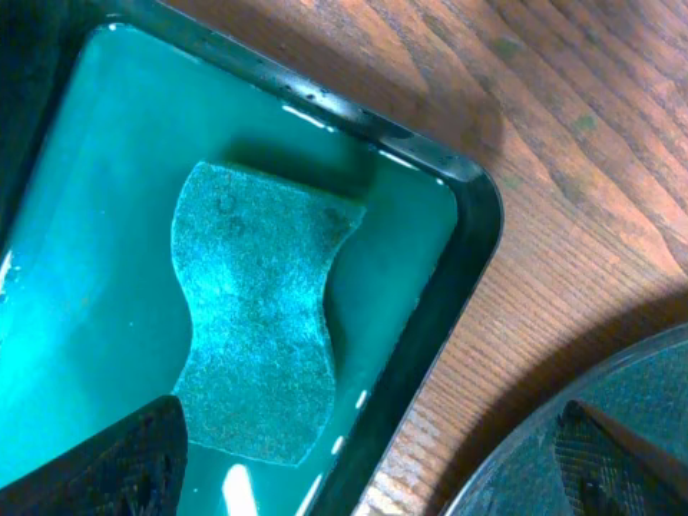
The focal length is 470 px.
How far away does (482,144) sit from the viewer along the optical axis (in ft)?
0.667

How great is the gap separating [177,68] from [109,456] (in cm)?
16.7

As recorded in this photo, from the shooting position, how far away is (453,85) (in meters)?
0.200

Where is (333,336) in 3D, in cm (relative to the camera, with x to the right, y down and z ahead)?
(-0.4, 3.6, 21.3)

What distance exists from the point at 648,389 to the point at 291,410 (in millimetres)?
167

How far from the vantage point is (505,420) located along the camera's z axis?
0.223 m

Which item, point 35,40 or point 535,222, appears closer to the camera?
point 35,40

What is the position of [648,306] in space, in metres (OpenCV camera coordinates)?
(0.148, 0.023, 0.216)

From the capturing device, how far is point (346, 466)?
0.701 feet

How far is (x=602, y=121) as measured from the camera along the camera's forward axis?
202 millimetres

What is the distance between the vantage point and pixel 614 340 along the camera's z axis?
0.716 ft

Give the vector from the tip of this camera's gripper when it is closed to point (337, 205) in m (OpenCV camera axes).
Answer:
(-0.007, -0.054, 0.084)

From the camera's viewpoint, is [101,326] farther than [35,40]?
Yes

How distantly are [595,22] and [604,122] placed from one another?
4.3 centimetres

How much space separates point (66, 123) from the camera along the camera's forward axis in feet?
0.646

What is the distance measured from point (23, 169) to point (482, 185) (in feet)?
0.598

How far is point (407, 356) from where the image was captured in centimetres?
20.2

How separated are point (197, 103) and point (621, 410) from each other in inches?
9.38

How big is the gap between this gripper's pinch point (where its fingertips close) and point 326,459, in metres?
0.142

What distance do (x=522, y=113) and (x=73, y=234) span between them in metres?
0.202

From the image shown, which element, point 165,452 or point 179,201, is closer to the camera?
point 165,452

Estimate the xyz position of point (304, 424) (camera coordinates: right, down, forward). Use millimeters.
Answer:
(-16, 69, 193)

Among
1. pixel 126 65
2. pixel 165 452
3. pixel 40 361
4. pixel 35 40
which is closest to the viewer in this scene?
pixel 165 452

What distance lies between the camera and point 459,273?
18.9cm

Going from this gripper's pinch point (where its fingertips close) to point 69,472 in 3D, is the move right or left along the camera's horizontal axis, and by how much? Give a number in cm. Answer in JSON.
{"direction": "left", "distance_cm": 4.2}

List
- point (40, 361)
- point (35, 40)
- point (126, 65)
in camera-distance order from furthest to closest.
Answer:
point (40, 361) → point (126, 65) → point (35, 40)

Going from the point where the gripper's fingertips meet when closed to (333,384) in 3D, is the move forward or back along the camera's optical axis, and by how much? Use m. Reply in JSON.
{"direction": "forward", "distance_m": 0.100}
